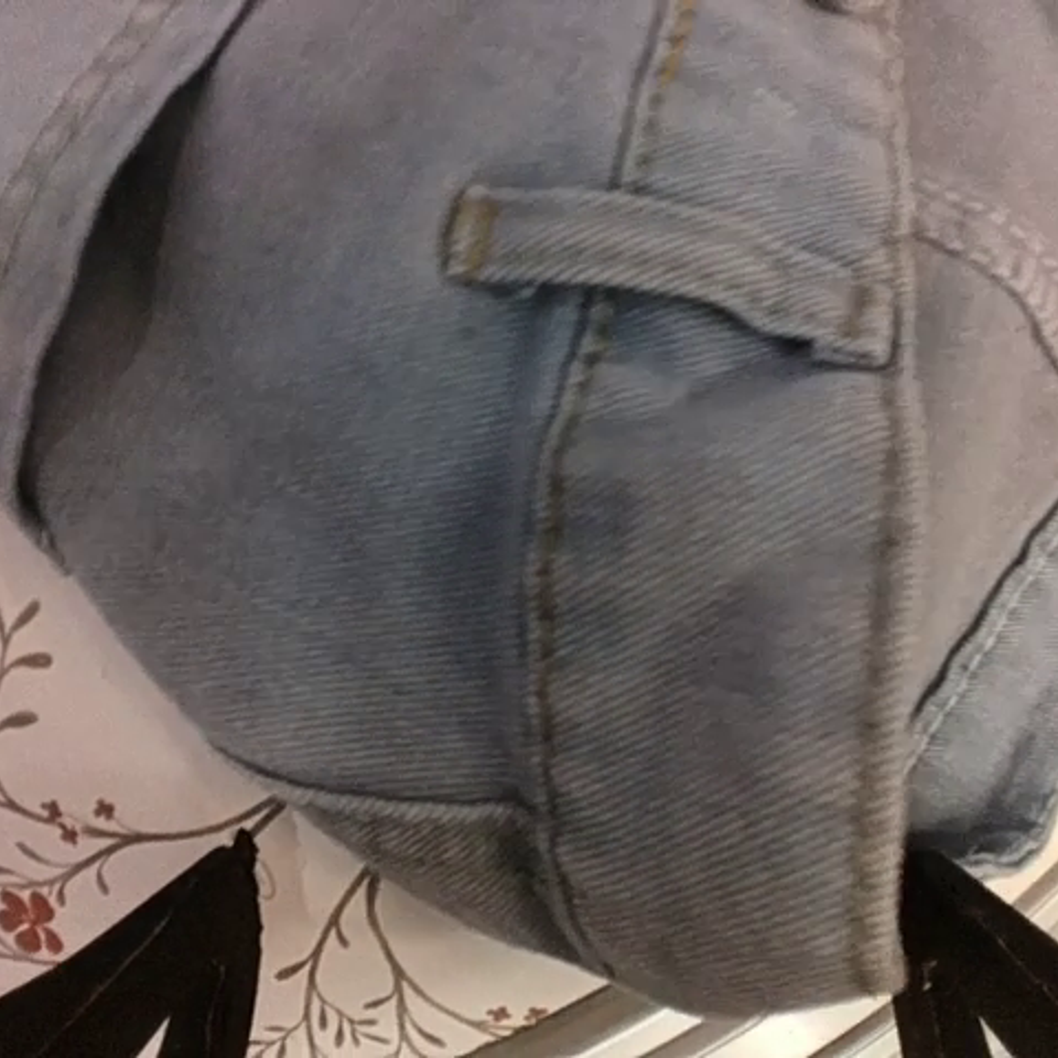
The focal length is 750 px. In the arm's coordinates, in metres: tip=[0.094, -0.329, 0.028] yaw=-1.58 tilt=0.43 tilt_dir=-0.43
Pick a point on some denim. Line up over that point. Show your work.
Denim: pixel (609, 430)
Going straight down, the gripper lands at: (573, 899)
Error right in the picture ≈ 0.002 m
Error up in the picture ≈ 0.062 m
Picture right, in the arm's axes = (cos(yaw), sin(yaw)) = (cos(-1.58), sin(-1.58)) = (-0.009, -1.000)
Picture up, in the arm's axes = (-sin(yaw), cos(yaw)) = (1.000, -0.009)
Move = error right × picture right + error up × picture up = 0.002 × (-0.009, -1.000) + 0.062 × (1.000, -0.009) = (0.062, -0.003) m
Goal = tip + move = (0.094, -0.329) + (0.062, -0.003) = (0.156, -0.332) m
Length of the move = √(0.062² + (-0.003)²) = 0.062 m
Already lined up (within 0.02 m)? 0.062 ≥ 0.02, so no
